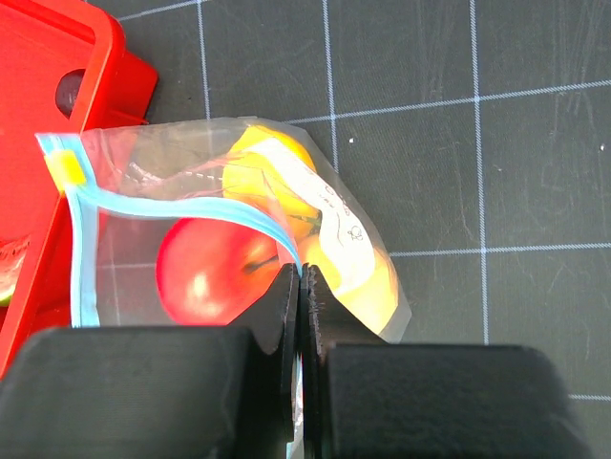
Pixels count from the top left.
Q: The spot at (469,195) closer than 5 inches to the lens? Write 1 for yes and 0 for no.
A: 0
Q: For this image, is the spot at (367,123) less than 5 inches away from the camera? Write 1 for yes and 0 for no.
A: 0
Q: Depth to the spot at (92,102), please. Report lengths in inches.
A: 9.6
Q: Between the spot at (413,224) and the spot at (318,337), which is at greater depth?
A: spot at (413,224)
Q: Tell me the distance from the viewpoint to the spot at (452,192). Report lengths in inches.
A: 10.7
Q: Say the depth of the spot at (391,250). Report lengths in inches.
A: 11.2
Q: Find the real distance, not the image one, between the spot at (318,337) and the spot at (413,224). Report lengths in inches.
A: 8.6
